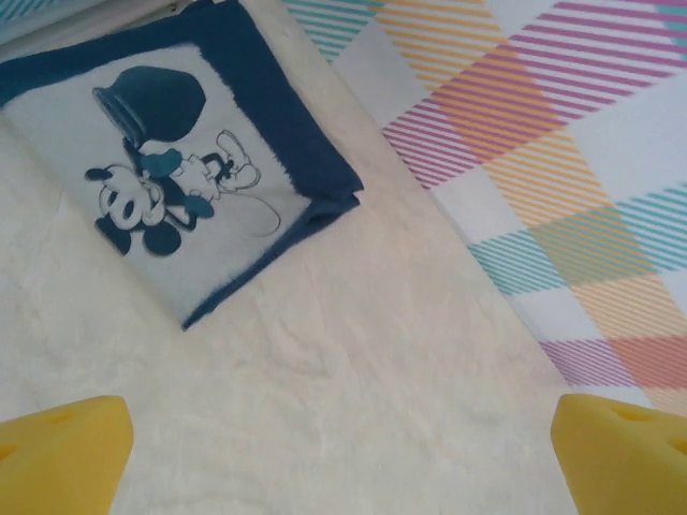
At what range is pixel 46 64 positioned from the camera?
0.277 m

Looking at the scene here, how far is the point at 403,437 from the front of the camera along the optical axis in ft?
1.332

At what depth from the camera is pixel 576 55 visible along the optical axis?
0.315 m

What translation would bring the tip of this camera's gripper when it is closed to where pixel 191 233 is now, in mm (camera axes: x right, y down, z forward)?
(-106, -54, 212)

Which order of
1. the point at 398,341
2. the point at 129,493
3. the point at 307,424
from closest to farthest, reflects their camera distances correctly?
the point at 129,493, the point at 307,424, the point at 398,341

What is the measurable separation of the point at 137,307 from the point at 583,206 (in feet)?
1.304

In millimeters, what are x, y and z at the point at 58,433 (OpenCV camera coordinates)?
(-49, 31, 73)

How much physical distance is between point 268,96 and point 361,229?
152 millimetres

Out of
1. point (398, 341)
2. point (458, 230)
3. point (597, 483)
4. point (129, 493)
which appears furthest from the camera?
point (458, 230)

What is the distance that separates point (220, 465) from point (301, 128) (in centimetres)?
28.7

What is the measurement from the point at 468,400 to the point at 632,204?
0.830ft

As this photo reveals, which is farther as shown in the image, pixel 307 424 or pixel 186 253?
pixel 307 424

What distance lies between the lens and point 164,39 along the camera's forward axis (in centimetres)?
33.0

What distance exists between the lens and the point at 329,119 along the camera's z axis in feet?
1.420

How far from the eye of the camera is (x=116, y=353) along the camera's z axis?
29.2cm

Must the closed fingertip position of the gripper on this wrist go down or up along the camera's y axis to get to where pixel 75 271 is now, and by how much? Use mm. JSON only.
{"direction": "up", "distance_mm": 26}

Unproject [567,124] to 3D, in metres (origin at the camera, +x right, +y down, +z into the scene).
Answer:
(0.194, -0.113, 0.353)

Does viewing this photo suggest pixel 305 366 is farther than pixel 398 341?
No

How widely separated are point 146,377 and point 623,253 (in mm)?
436

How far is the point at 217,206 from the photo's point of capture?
1.064 ft

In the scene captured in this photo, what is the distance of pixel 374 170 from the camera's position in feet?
1.485

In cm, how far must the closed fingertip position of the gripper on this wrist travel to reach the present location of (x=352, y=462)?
31.6

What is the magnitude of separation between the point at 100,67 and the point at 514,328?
50.7 centimetres

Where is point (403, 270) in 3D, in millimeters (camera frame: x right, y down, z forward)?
(69, 13, 446)

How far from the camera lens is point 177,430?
0.993 ft

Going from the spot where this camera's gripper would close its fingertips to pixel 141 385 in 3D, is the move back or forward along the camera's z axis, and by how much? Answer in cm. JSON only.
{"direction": "forward", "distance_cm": 20.3}
